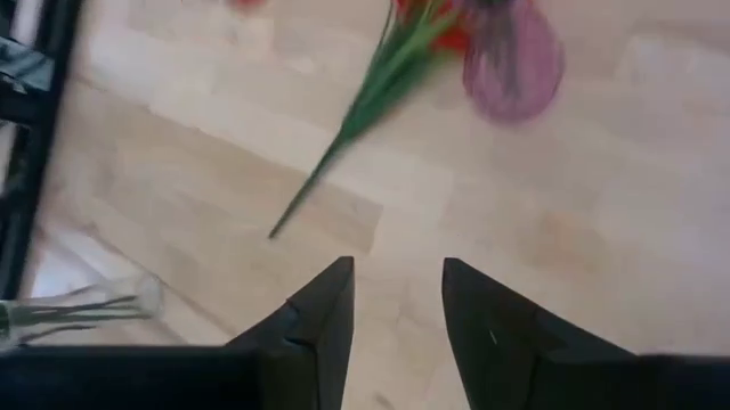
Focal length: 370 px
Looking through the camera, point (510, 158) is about 285 mm away.
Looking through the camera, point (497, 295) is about 79 mm away.
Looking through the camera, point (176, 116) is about 450 mm away.
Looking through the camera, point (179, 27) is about 451 mm away.
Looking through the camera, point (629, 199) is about 251 mm away.
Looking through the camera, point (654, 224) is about 245 mm away.
